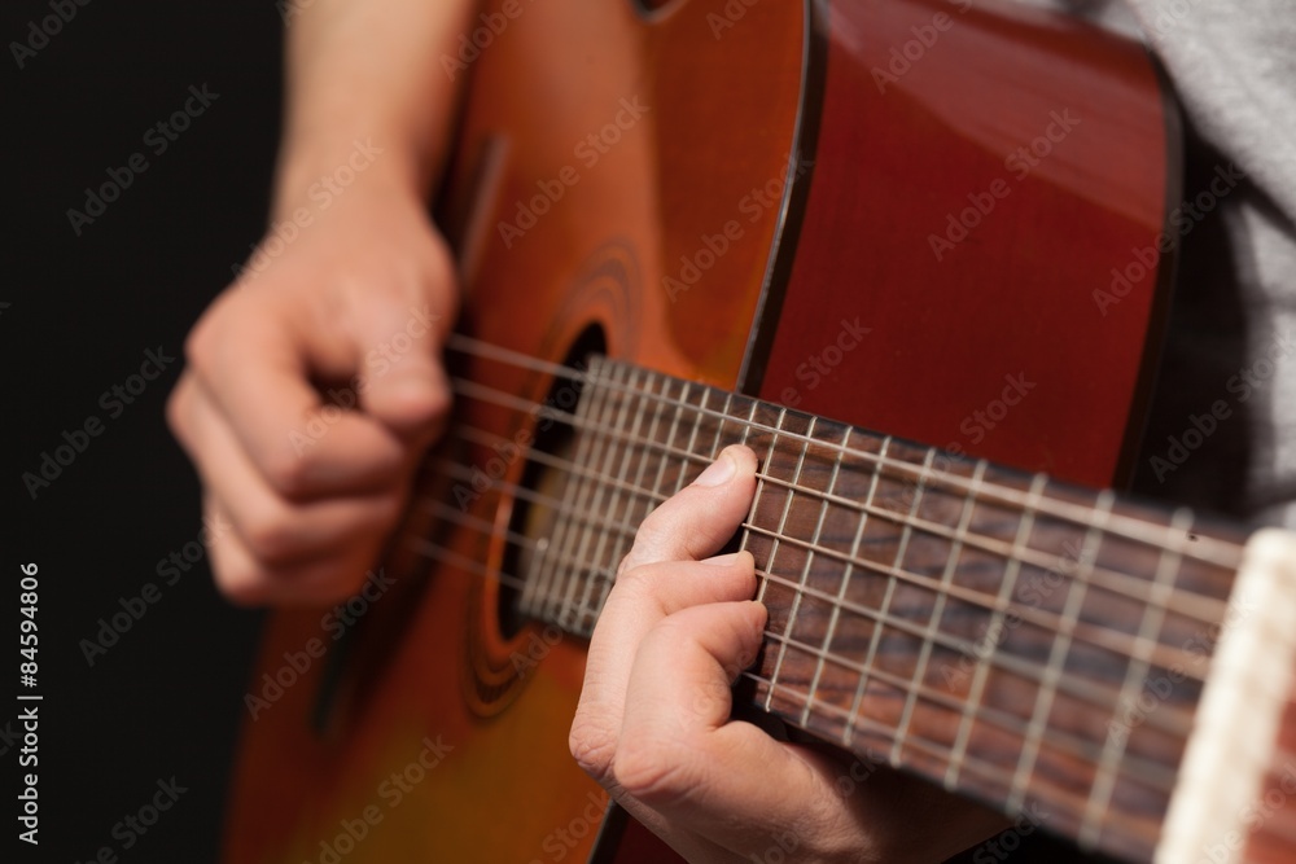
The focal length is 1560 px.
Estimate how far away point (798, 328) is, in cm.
32.4
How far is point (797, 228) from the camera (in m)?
0.33
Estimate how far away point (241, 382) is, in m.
0.41
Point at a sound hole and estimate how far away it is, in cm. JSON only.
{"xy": [543, 481], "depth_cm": 41.5}
